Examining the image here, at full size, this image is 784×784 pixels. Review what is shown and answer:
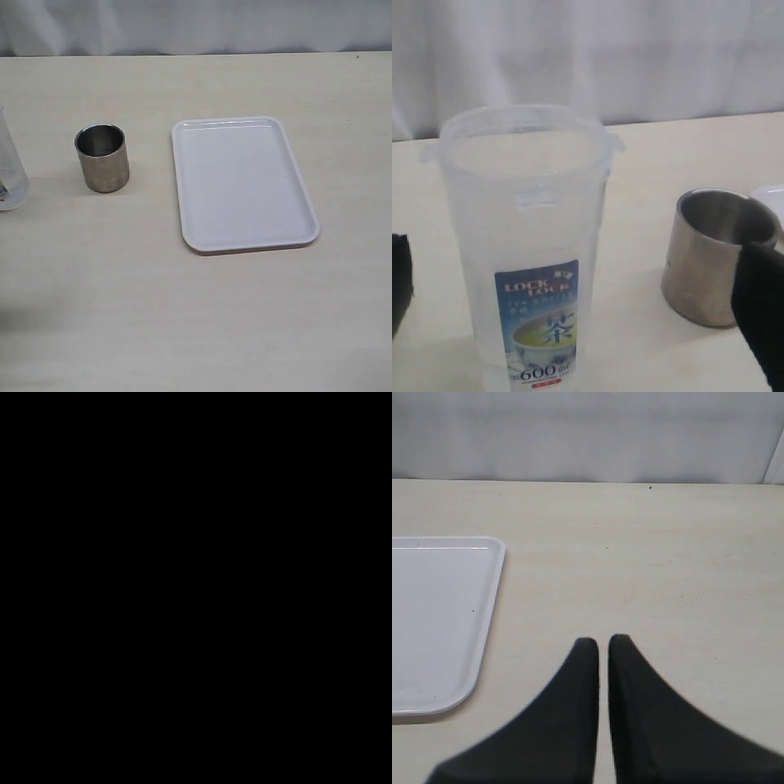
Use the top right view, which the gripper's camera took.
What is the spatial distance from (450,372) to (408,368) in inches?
1.07

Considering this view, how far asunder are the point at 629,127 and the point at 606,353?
0.390 m

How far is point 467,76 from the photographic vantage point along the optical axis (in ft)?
1.659

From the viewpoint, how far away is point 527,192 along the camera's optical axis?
0.491 feet

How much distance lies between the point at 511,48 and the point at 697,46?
268 millimetres

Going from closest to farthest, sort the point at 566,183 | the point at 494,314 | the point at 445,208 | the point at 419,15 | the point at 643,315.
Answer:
1. the point at 566,183
2. the point at 494,314
3. the point at 643,315
4. the point at 445,208
5. the point at 419,15

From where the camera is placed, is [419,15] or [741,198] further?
[419,15]

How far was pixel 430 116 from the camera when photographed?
20.64 inches

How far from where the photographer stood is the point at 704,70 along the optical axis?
23.76 inches

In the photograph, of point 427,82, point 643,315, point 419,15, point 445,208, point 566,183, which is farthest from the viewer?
point 427,82

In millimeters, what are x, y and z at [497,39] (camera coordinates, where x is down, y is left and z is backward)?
(-196, 113, -494)

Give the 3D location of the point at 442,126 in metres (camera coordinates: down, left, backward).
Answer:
(-0.094, 0.196, -0.535)

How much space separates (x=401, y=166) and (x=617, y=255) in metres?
0.284

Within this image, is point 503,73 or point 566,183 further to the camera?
point 503,73

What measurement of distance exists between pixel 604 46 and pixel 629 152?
5.84 inches

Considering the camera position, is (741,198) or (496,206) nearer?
(496,206)

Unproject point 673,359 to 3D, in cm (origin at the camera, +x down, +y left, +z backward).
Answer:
(11.0, -5.7, -28.0)

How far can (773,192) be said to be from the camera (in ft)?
1.517

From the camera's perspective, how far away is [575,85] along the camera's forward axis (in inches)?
21.95

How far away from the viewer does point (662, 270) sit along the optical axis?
13.78 inches

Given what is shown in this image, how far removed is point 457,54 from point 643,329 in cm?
38.6

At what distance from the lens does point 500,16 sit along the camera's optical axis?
18.93 inches

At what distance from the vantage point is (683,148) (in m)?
0.552
